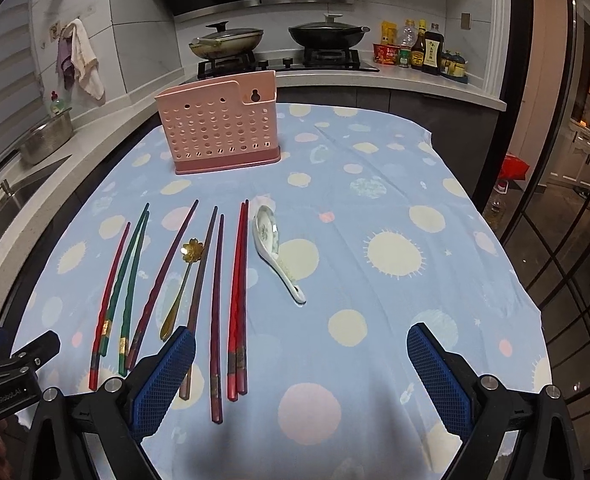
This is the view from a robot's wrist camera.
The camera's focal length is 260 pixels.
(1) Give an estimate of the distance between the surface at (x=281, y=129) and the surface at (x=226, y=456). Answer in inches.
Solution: 21 inches
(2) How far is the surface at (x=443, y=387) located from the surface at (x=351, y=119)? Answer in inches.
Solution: 23 inches
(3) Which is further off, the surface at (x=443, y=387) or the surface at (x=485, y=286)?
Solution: the surface at (x=485, y=286)
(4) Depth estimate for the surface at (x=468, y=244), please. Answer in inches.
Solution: 11 inches
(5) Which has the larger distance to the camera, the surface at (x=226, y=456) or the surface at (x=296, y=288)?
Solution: the surface at (x=296, y=288)
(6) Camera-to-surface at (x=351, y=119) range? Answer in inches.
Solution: 21 inches
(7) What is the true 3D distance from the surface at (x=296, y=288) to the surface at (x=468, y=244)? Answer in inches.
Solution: 9 inches
